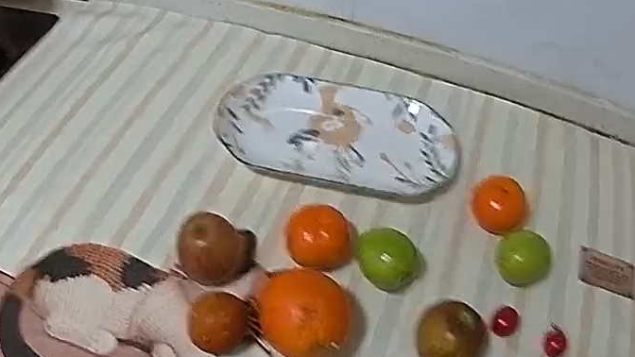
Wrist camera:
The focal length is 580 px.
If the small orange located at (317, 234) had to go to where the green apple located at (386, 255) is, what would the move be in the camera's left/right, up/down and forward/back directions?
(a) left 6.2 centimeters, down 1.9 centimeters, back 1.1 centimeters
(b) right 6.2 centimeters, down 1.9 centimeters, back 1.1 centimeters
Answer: (b) right 6.2 centimeters, down 1.9 centimeters, back 1.1 centimeters
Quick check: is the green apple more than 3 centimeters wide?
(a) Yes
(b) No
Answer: (a) Yes
